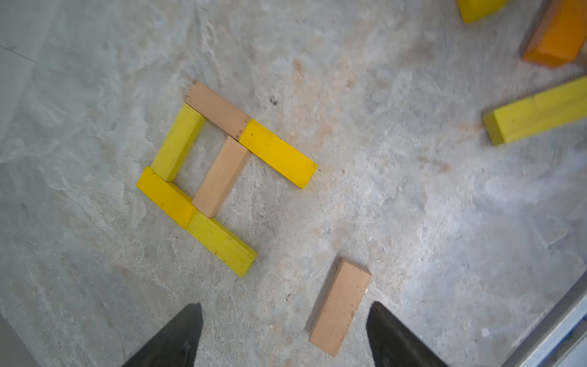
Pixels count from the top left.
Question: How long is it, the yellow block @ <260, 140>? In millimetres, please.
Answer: 87 millimetres

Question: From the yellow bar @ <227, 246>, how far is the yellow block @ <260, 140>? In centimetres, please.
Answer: 11.5 centimetres

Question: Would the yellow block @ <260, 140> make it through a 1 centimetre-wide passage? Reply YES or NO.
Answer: NO

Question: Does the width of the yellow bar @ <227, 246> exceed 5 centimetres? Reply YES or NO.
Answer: NO

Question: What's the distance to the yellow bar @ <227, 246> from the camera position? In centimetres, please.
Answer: 22.8 centimetres

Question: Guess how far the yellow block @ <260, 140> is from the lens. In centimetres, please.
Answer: 22.2 centimetres

